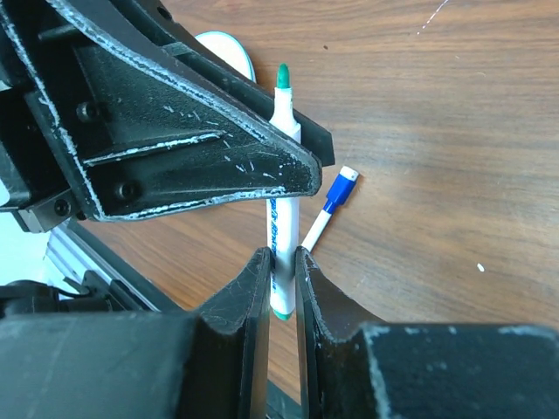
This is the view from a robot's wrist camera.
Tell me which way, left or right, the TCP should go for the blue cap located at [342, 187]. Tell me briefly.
The lateral correction needed for the blue cap located at [342, 187] is to the right.
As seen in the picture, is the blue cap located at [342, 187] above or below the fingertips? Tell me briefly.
The blue cap located at [342, 187] appears above the fingertips in the picture.
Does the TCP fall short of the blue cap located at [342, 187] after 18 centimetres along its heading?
No
